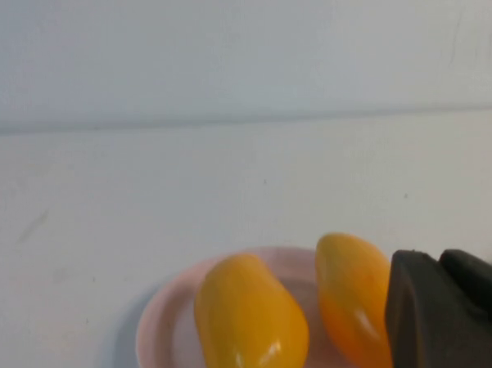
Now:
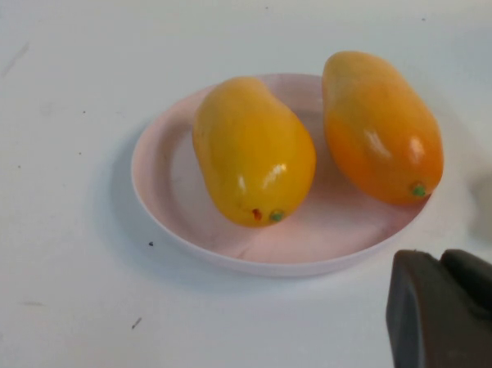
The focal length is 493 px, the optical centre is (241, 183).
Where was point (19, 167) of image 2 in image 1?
[28, 333]
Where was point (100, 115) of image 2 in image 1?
[109, 282]
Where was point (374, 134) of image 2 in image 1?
[362, 316]
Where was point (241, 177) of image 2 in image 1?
[238, 355]
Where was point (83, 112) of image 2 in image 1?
[94, 278]
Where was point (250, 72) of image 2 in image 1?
[251, 242]
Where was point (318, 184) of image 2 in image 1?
[313, 359]
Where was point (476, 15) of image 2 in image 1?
[455, 195]
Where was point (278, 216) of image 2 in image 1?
out of view
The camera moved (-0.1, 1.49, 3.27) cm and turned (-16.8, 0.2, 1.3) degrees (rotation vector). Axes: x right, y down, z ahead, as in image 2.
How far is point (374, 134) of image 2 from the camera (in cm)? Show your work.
Same point in image 1: (362, 316)
Lens distortion: small
With the camera's turn undone = (362, 316) rotated by (16.8, -0.2, -1.3) degrees = (357, 166)
Shift in y = 166 − 134 = 32 px
Pixels from centre = 166 − 183 = -17 px
Depth = (focal length × move down − pixels from centre × move ahead) ÷ shift = (493 × 1.49 − (-17) × 3.27) ÷ 32 = (734.57 − (-55.59)) ÷ 32 = 790.16 ÷ 32 = 24.7 cm
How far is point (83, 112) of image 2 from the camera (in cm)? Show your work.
Same point in image 1: (94, 278)
Lens distortion: small
With the camera's turn undone = (94, 278) rotated by (16.8, -0.2, -1.3) degrees = (95, 135)
Shift in y = 135 − 112 = 23 px
Pixels from centre = 135 − 183 = -48 px
Depth = (focal length × move down − pixels from centre × move ahead) ÷ shift = (493 × 1.49 − (-48) × 3.27) ÷ 23 = (734.57 − (-156.96)) ÷ 23 = 891.53 ÷ 23 = 38.8 cm
